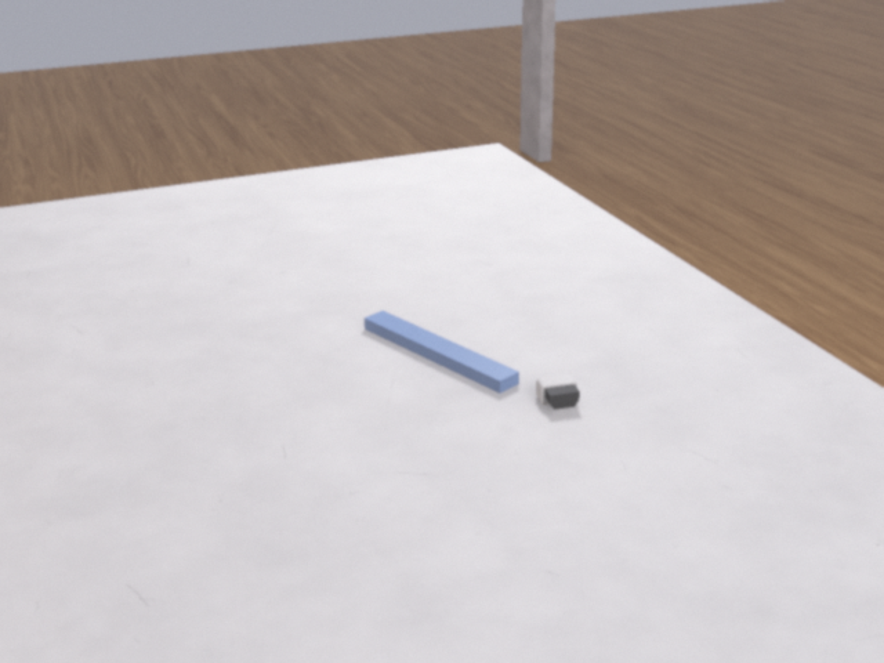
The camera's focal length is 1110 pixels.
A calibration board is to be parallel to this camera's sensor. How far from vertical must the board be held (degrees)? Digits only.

26

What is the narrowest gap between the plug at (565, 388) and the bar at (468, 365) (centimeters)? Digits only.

1.7

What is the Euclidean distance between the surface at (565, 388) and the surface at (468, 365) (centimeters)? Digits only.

7.5

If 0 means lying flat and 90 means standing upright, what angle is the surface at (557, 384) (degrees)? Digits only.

5

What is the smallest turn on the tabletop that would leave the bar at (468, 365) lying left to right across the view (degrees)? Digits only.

46

